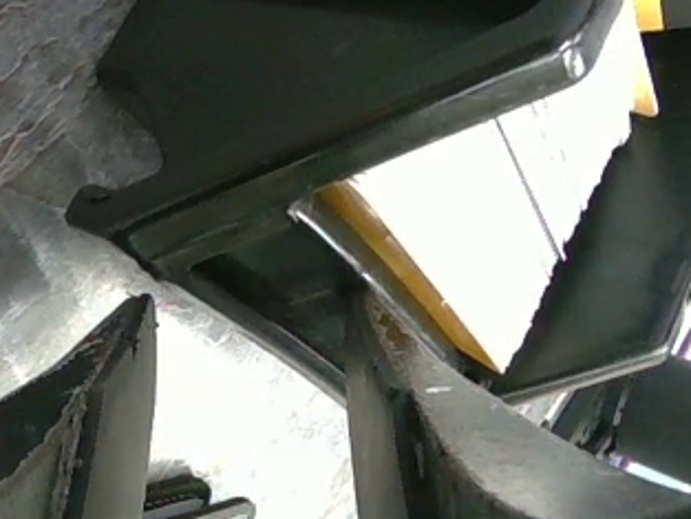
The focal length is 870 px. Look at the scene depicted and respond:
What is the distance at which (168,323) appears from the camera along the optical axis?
0.175 meters

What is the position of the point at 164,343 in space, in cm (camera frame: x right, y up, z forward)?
(-3.7, -1.7, 17.7)

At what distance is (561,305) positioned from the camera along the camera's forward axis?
0.197 metres

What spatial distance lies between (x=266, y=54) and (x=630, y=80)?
98 millimetres

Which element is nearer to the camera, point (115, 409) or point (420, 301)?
point (115, 409)

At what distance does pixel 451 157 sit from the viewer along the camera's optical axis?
0.432 feet

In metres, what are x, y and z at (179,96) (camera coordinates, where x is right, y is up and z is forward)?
(-0.025, 0.024, 0.127)

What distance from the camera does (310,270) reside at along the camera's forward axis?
0.440 ft

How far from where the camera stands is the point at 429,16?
0.360 ft

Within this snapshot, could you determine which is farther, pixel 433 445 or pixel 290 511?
pixel 290 511

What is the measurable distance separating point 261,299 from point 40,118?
4.6cm

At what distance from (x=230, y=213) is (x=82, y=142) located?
0.045m

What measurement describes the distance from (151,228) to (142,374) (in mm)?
24

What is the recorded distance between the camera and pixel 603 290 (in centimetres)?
19.6

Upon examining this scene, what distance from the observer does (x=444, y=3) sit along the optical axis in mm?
109

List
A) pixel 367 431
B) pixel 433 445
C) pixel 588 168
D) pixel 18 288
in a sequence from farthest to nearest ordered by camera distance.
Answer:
pixel 588 168 > pixel 18 288 > pixel 367 431 > pixel 433 445

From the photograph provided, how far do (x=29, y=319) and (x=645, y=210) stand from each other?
0.133 metres

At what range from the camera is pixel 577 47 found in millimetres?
95

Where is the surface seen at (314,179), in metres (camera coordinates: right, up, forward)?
(-0.004, 0.010, 0.107)

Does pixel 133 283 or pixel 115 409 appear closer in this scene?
pixel 115 409

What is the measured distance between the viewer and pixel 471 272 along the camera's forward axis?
152 millimetres

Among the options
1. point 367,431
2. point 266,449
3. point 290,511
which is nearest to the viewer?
point 367,431

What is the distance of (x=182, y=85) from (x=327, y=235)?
32 mm
